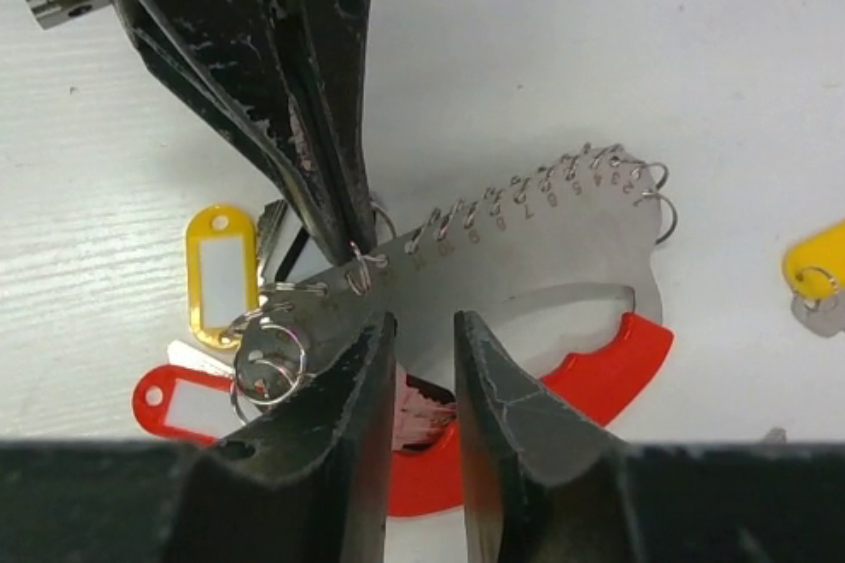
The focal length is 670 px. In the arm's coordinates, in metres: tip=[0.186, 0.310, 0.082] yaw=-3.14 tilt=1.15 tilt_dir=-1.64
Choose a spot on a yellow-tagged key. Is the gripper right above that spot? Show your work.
Yellow-tagged key: at (837, 258)
Where the gripper would land: (391, 356)
Error right in the image ≈ 0.167 m
Error up in the image ≈ 0.039 m
Image right, in the arm's axes = (cos(yaw), sin(yaw)) = (cos(-3.14), sin(-3.14)) = (-1.000, -0.002)
Image up, in the arm's axes = (-sin(yaw), cos(yaw)) = (0.002, -1.000)
Move = error right × image right + error up × image up = 0.167 × (-1.000, -0.002) + 0.039 × (0.002, -1.000) = (-0.167, -0.039) m
New position = tip + move = (0.186, 0.310) + (-0.167, -0.039) = (0.019, 0.271) m
Length of the move = √((-0.167)² + (-0.039)²) = 0.171 m
Lined up (within 0.02 m)? 0.171 ≥ 0.02, so no
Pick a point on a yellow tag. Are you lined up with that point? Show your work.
Yellow tag: at (222, 284)
Where the gripper would land: (391, 356)
Error right in the image ≈ -0.056 m
Error up in the image ≈ 0.023 m
Image right, in the arm's axes = (cos(yaw), sin(yaw)) = (cos(-3.14), sin(-3.14)) = (-1.000, -0.002)
Image up, in the arm's axes = (-sin(yaw), cos(yaw)) = (0.002, -1.000)
Move = error right × image right + error up × image up = -0.056 × (-1.000, -0.002) + 0.023 × (0.002, -1.000) = (0.056, -0.023) m
New position = tip + move = (0.186, 0.310) + (0.056, -0.023) = (0.242, 0.287) m
Length of the move = √(0.056² + (-0.023)²) = 0.061 m
Lined up (within 0.02 m)? 0.061 ≥ 0.02, so no
